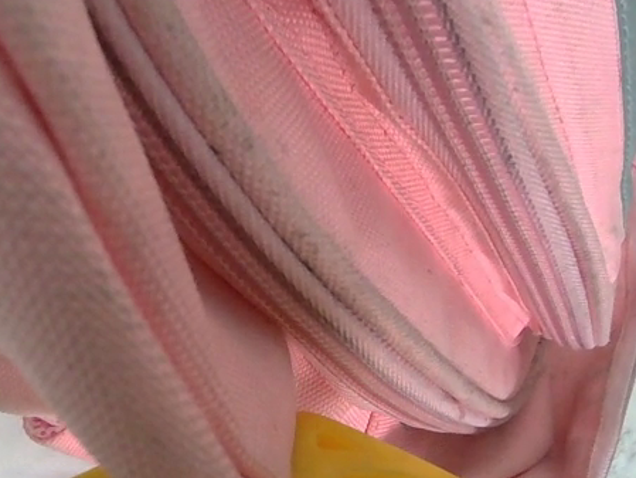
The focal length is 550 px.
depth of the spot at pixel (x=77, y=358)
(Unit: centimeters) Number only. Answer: 4.8
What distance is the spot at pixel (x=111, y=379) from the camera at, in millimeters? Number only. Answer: 49
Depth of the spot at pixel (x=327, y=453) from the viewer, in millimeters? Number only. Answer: 75
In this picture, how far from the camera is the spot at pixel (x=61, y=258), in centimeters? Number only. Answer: 4.6
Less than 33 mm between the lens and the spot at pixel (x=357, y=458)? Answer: No.
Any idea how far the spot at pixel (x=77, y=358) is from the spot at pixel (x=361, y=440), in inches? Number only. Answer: 1.8
